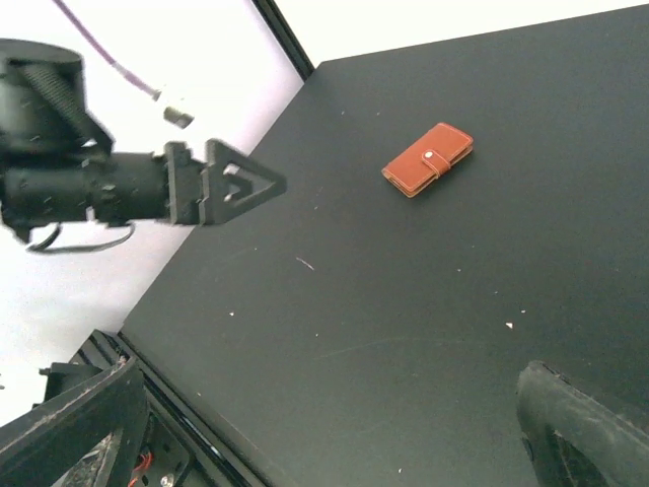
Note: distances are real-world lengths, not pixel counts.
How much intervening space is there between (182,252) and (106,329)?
21.4 cm

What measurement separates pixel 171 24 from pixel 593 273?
0.775m

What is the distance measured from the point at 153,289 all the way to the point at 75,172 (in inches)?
18.70

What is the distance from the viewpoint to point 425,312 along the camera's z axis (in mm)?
414

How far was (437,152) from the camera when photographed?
50.8 centimetres

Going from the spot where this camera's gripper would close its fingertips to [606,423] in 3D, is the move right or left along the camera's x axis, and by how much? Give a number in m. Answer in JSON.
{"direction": "right", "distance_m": 0.044}

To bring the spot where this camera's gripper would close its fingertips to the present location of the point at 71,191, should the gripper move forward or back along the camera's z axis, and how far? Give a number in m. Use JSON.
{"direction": "forward", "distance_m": 0.187}

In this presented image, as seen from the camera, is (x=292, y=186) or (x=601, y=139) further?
(x=292, y=186)

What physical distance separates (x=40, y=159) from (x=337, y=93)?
0.608 m

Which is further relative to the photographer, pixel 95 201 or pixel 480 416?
pixel 480 416

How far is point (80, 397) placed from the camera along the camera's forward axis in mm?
74

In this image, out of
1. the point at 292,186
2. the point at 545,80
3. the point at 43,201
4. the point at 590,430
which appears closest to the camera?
the point at 590,430

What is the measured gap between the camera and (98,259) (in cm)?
72.4

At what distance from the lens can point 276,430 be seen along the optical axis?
425 mm

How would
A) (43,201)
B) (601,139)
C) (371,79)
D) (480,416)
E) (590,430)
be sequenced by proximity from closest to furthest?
(590,430), (43,201), (480,416), (601,139), (371,79)

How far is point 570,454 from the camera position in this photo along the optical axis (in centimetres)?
8.0

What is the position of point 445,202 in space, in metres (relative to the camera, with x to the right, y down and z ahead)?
(0.153, -0.052, 0.484)

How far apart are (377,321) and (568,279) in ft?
0.618

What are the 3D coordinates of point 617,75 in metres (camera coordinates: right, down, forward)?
(0.348, -0.199, 0.461)

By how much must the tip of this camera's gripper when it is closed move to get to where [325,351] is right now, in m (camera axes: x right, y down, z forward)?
(0.002, 0.088, 0.356)

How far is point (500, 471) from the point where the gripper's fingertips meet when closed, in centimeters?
28.6

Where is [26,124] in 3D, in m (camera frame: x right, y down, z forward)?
(-0.190, -0.078, 0.254)

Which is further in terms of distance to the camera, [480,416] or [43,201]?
[480,416]

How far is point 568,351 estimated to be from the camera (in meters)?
0.326

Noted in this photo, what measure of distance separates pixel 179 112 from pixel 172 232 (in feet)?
1.746

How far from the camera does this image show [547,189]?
1.386 ft

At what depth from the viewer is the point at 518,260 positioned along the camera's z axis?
39.3 centimetres
